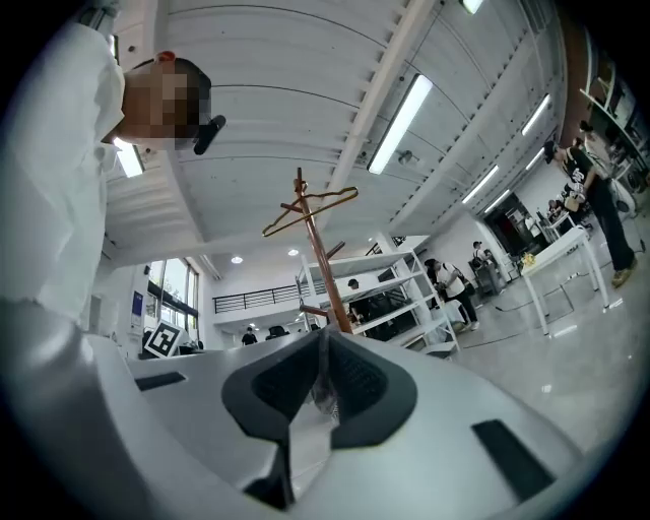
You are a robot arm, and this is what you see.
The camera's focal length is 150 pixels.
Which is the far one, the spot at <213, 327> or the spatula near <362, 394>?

no spatula visible

Give the pixel coordinates of any pole.

<320, 253>

